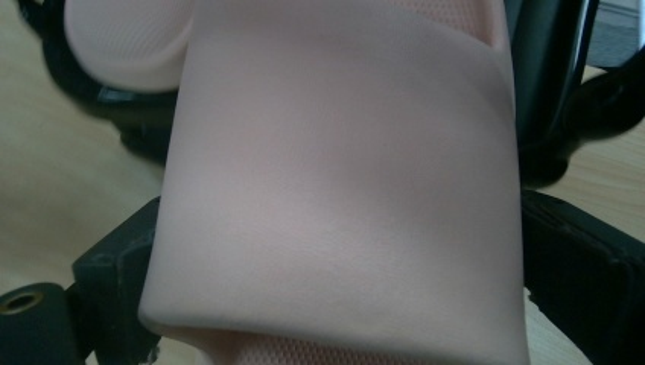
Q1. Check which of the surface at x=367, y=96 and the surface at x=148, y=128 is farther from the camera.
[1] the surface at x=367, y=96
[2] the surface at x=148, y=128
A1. [2]

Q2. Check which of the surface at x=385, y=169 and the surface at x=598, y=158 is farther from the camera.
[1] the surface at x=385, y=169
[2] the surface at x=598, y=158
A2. [2]

